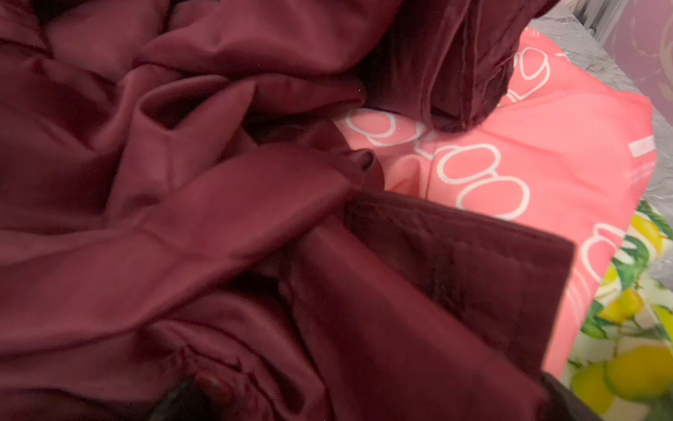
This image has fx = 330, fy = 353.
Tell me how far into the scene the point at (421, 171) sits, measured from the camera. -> 131 millimeters
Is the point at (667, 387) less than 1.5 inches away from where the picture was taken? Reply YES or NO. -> NO
